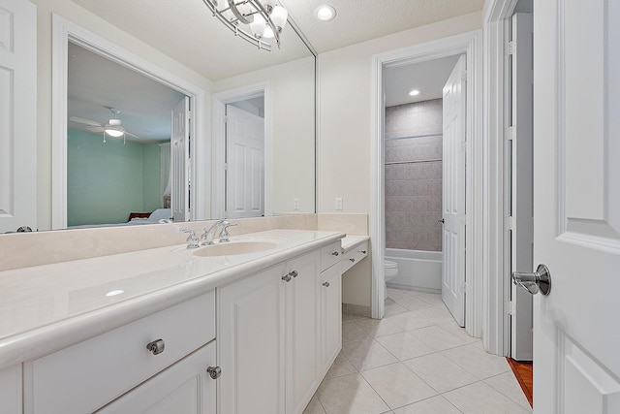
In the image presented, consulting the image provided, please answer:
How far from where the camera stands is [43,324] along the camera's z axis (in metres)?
0.42

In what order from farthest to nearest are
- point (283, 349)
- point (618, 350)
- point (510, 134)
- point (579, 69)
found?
point (510, 134) > point (283, 349) > point (579, 69) > point (618, 350)

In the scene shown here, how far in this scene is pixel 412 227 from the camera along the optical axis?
3.70 metres

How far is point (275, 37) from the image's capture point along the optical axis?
6.57ft

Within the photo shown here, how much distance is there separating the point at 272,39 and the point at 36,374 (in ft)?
7.12

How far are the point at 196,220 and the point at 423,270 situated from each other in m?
2.75

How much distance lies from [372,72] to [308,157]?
0.91m

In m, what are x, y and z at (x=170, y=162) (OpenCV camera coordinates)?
(-0.65, -0.21, 1.29)

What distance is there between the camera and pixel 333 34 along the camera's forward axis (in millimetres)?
2318

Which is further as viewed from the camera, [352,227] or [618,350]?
[352,227]

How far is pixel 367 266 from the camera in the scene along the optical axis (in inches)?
95.7

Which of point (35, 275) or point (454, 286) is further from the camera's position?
point (454, 286)

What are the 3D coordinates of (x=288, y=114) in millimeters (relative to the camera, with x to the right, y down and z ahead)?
(-180, -759, 2287)

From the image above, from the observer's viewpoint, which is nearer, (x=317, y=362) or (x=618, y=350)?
(x=618, y=350)

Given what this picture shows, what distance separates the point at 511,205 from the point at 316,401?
1.64 meters

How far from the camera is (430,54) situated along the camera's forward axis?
7.31 ft

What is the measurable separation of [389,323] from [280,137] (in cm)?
179

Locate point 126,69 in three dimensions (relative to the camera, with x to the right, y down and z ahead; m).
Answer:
(-0.74, -0.55, 1.12)

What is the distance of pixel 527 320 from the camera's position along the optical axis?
1713 millimetres

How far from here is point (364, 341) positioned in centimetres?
202

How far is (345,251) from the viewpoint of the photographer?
182 centimetres

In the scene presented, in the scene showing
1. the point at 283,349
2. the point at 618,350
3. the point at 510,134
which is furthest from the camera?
the point at 510,134

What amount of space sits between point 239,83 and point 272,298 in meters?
1.36
